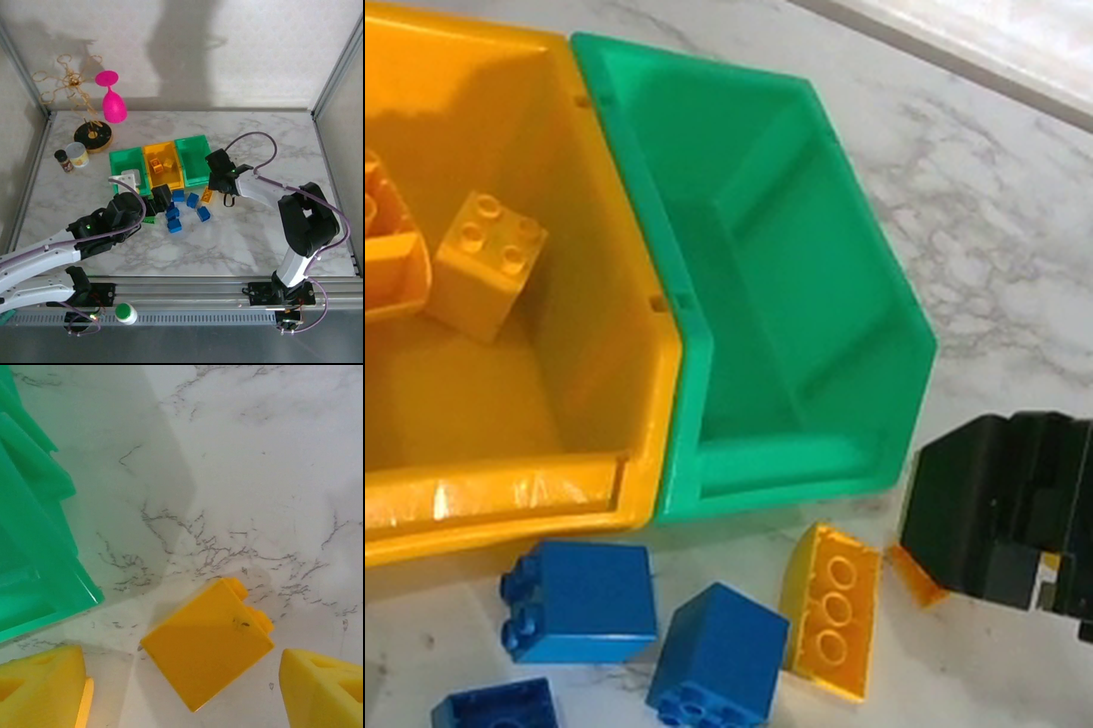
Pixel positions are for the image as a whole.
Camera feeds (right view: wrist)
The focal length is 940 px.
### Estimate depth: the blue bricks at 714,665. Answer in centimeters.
30.1 cm

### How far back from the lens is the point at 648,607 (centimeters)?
30.0 cm

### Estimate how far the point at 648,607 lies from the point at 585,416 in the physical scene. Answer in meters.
0.074 m

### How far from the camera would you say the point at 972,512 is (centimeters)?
30.5 cm

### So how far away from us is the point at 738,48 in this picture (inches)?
22.2 in

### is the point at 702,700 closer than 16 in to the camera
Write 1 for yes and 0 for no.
1

